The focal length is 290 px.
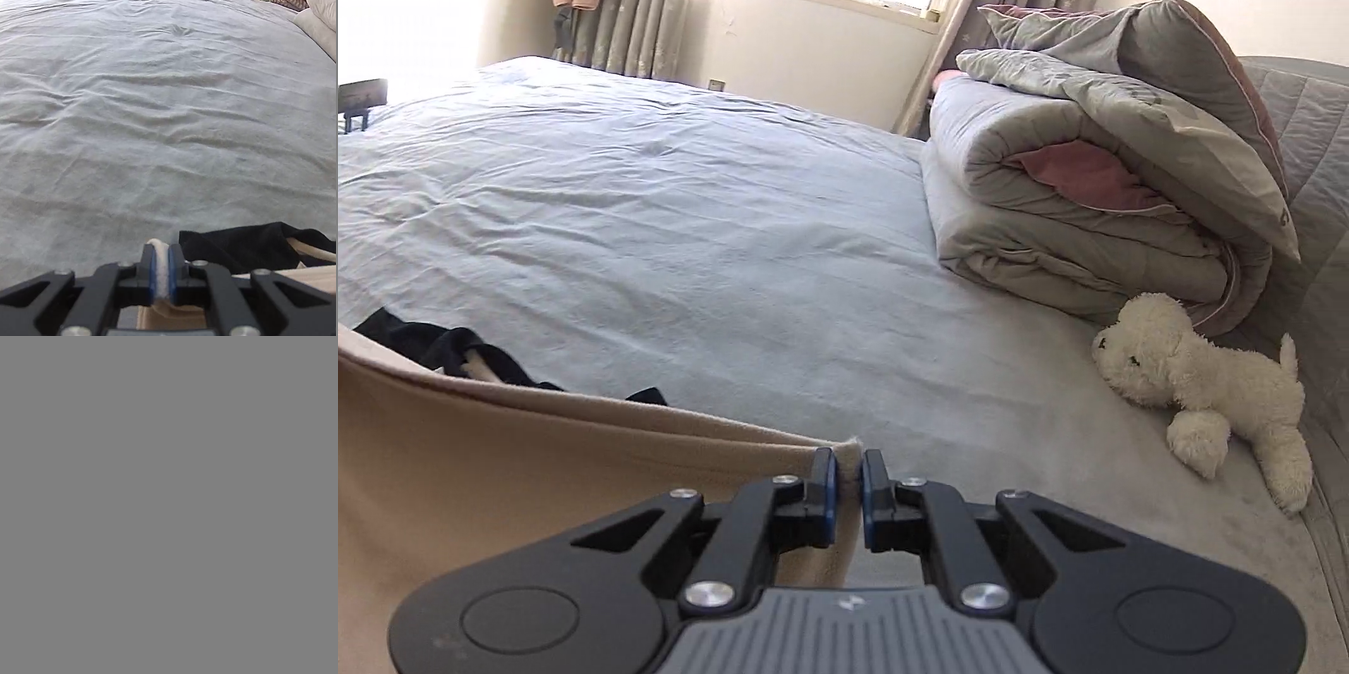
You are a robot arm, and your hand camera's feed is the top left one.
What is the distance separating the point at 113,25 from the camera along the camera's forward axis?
593 millimetres

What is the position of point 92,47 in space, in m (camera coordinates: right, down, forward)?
(-0.137, -0.225, 0.492)

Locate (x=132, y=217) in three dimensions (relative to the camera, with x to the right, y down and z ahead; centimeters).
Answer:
(-3.1, 4.3, 24.9)

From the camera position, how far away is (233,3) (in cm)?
96.0

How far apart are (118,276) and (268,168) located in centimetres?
26.8

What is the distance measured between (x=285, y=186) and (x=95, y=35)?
46.7 centimetres

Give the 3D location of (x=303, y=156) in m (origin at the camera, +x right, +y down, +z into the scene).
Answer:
(0.178, -0.017, 0.350)

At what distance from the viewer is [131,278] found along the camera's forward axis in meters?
0.10

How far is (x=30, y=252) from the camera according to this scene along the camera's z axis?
209 millimetres

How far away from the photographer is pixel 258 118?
1.292ft

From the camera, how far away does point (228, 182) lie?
29.7 cm

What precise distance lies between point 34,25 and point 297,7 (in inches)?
58.35

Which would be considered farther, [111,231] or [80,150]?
[80,150]

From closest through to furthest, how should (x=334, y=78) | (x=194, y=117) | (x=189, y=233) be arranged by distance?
(x=189, y=233), (x=194, y=117), (x=334, y=78)

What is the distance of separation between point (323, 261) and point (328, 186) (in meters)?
0.12

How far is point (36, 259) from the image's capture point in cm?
20.5

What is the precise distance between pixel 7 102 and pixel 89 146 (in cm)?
15.4

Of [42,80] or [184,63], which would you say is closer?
[42,80]

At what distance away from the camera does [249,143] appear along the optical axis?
34.8 cm

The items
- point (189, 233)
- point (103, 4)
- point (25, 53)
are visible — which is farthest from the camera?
point (103, 4)

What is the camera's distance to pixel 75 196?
0.840 feet

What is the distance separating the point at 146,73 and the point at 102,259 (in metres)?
0.31

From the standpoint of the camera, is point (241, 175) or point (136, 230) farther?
point (241, 175)
